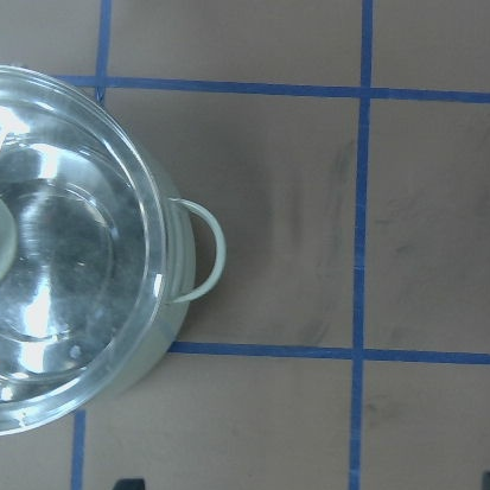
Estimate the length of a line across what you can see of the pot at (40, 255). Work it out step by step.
Physical span ≈ 22.1 cm
Opposite edges: (55, 80), (55, 419)
Span in the image = 419 - 80 = 339 px
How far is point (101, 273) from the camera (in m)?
0.41
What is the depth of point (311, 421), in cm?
48.6
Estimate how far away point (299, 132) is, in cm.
49.9
